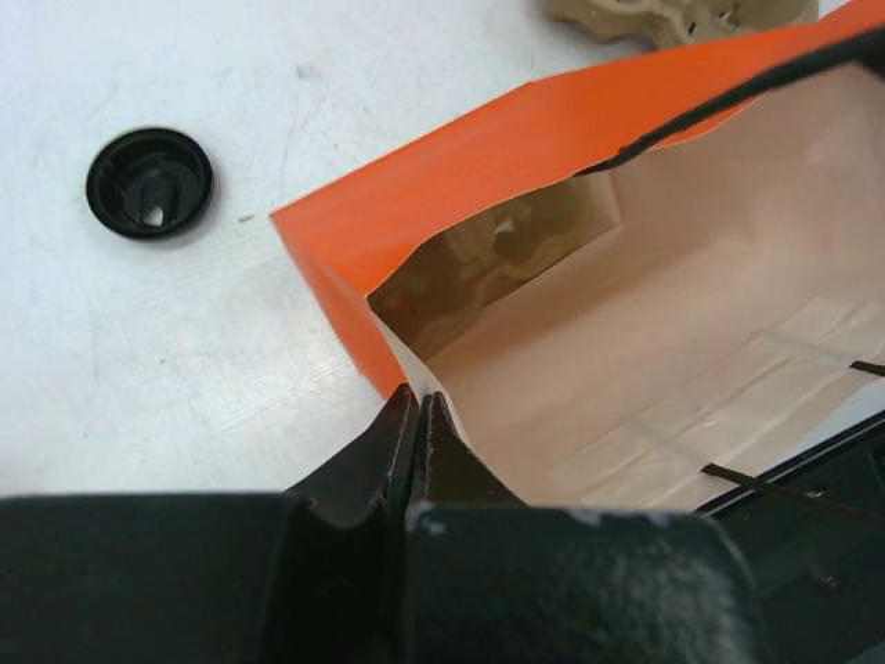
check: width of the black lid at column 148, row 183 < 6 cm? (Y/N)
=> N
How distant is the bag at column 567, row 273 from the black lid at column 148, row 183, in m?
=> 0.319 m
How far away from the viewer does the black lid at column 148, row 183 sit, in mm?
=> 410 mm
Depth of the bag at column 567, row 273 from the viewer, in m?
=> 0.365 m
